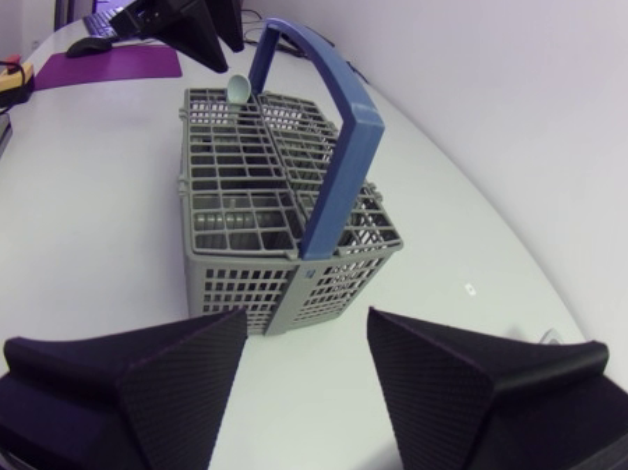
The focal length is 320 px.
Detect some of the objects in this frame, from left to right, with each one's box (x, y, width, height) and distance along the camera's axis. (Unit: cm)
1. purple mouse pad: [35, 46, 146, 45], 54.5 cm
2. black computer mouse: [66, 36, 47, 23], 51.2 cm

